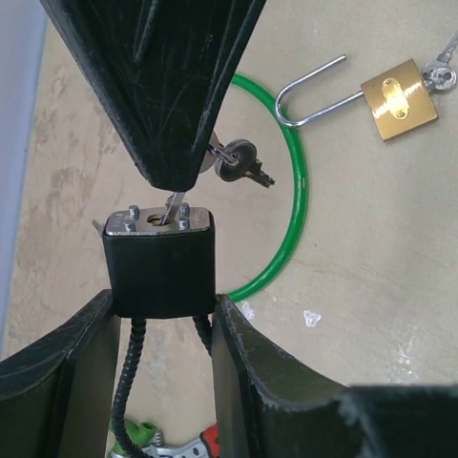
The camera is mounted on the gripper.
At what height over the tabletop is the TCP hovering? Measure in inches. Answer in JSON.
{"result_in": 11.1}

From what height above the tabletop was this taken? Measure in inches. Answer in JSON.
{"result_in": 15.7}

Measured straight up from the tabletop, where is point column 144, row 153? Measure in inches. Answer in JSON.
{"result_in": 12.6}

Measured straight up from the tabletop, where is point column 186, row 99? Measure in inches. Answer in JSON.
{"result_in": 12.4}

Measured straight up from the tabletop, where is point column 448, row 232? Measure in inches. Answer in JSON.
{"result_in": 0.0}

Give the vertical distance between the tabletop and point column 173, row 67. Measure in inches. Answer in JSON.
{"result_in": 12.6}

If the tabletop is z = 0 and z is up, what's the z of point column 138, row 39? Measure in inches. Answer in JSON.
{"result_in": 13.0}

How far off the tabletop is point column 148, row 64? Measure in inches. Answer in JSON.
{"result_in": 12.8}

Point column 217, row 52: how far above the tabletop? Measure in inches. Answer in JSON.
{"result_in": 12.3}

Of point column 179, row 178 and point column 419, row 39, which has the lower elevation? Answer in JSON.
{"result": "point column 419, row 39"}

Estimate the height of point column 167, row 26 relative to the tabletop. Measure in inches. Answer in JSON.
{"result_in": 12.8}

